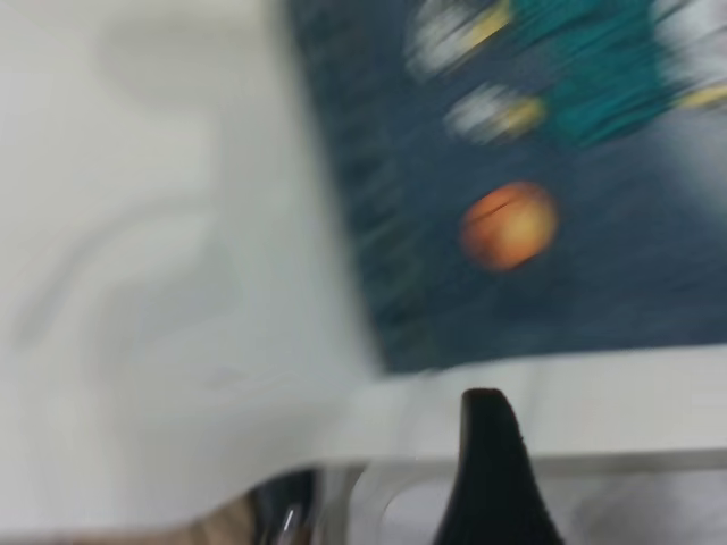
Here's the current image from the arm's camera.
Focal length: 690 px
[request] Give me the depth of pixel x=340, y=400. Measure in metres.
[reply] 0.21
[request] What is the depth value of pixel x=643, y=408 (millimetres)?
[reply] 203
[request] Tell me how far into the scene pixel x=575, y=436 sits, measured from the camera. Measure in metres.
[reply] 0.20
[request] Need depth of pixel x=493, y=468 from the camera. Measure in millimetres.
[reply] 98
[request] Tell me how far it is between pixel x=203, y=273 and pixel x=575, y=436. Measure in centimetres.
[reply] 12
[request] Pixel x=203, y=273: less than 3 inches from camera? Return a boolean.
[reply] false
